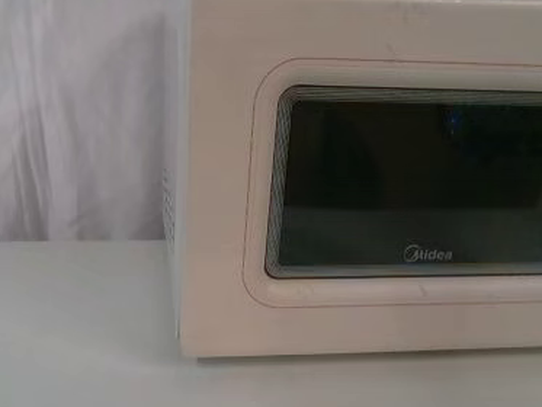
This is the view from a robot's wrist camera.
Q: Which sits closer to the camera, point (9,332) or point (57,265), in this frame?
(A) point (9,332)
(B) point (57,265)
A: (A)
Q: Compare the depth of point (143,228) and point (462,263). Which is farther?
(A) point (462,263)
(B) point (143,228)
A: (B)
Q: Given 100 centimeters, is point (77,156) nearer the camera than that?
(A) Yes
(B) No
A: (A)
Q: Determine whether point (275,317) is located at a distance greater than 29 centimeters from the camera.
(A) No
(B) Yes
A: (B)
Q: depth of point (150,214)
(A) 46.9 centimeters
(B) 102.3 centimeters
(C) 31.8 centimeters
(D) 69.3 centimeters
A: (D)
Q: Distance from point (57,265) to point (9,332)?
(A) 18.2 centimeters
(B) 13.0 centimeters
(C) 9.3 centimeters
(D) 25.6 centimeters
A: (B)
